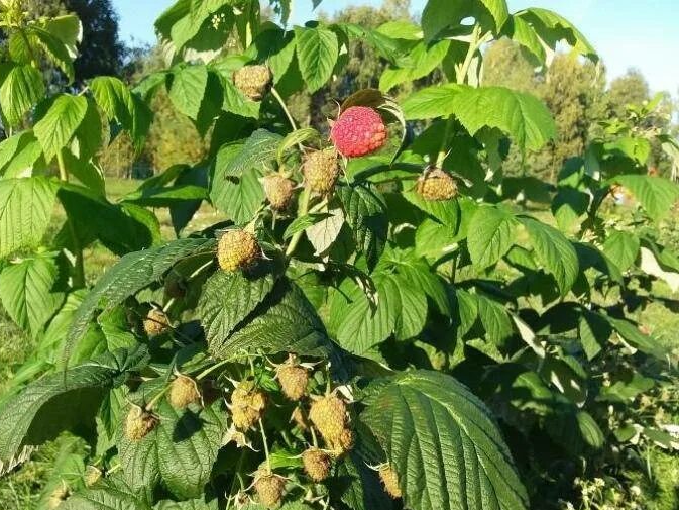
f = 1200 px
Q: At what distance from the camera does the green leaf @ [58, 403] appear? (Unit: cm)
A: 54.7 cm
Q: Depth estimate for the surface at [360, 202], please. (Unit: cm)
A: 50.2 cm
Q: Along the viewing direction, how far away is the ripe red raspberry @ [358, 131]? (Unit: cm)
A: 46.6 cm
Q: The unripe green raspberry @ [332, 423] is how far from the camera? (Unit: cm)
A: 46.5 cm
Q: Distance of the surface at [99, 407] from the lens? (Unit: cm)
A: 57.7 cm
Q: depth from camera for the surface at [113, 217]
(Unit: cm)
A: 68.3 cm
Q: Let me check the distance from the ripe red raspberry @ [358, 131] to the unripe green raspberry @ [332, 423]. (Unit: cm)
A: 11.4 cm
